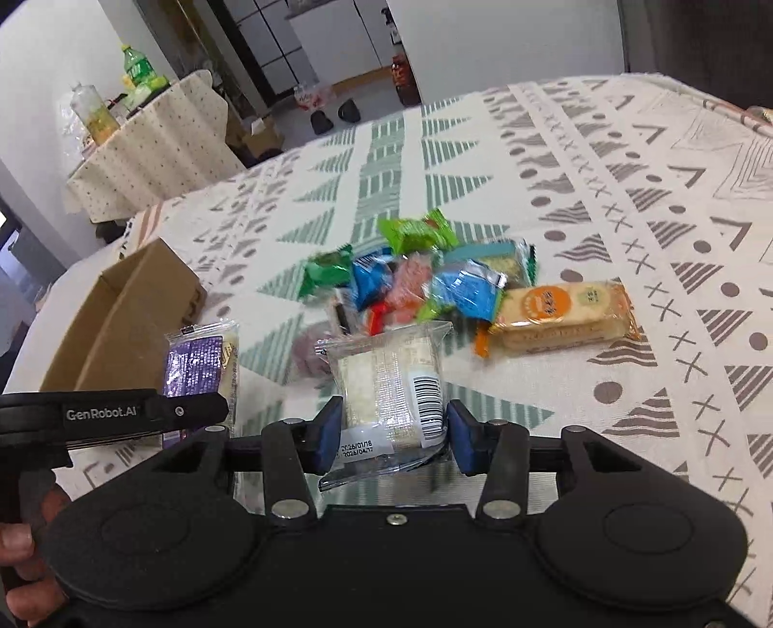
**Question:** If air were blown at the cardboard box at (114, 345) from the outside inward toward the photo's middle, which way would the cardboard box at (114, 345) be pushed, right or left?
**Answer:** right

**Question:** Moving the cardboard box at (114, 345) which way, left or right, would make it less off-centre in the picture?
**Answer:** right

